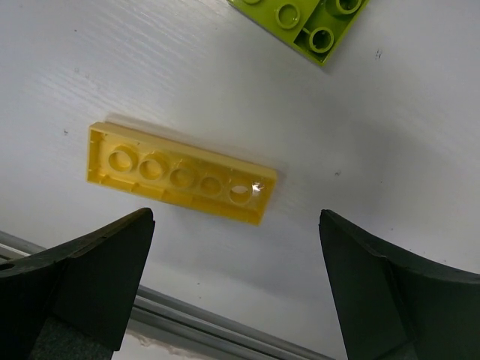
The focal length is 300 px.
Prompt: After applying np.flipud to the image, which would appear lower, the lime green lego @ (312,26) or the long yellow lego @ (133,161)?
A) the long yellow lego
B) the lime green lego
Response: B

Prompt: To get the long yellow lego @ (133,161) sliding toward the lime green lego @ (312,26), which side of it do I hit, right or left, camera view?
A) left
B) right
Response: A

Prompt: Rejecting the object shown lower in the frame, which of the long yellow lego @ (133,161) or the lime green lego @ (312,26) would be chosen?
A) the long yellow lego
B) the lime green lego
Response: B

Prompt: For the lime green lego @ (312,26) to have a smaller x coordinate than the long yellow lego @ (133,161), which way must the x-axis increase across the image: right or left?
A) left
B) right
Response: A

